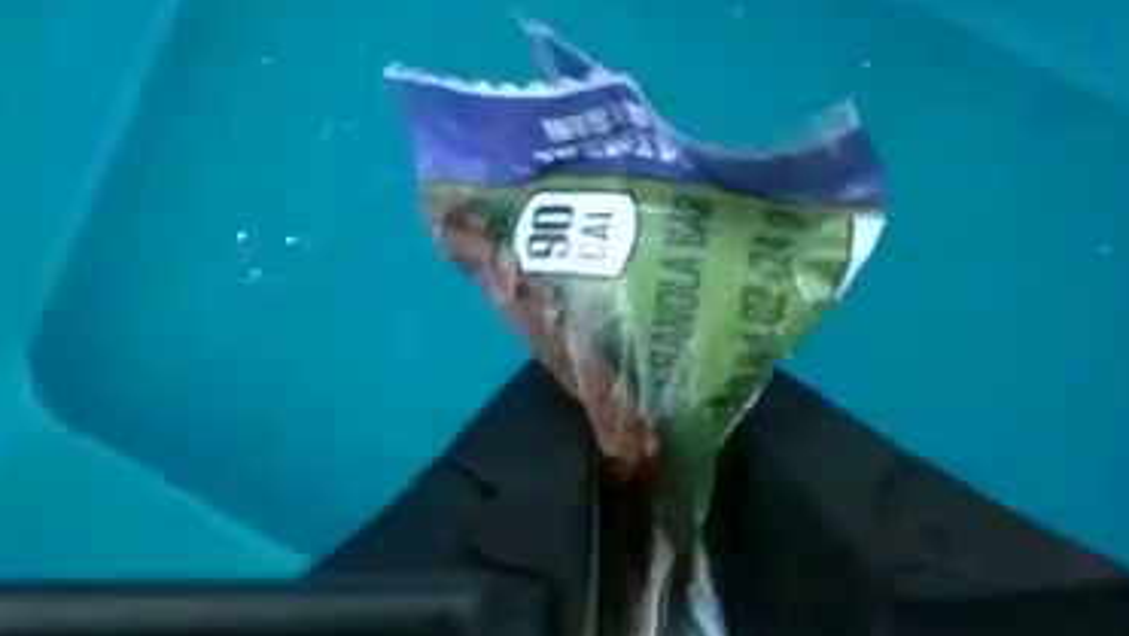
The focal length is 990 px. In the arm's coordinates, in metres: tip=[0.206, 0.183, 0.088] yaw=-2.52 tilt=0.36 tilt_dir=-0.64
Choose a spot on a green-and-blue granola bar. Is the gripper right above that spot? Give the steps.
Green-and-blue granola bar: pixel (643, 251)
Where the gripper would land: (629, 357)
Gap right in the image ≈ 0.002 m
Gap up in the image ≈ 0.015 m
Image right, in the arm's axes = (cos(yaw), sin(yaw)) = (cos(-2.52), sin(-2.52)) = (-0.813, -0.582)
Image up, in the arm's axes = (-sin(yaw), cos(yaw)) = (0.582, -0.813)
Move = gap right × image right + gap up × image up = 0.002 × (-0.813, -0.582) + 0.015 × (0.582, -0.813) = (0.007, -0.013) m
Target = tip + move = (0.206, 0.183) + (0.007, -0.013) = (0.213, 0.170) m
Length of the move = √(0.007² + (-0.013)²) = 0.015 m
Lined up (within 0.02 m)? 0.015 < 0.02, so yes
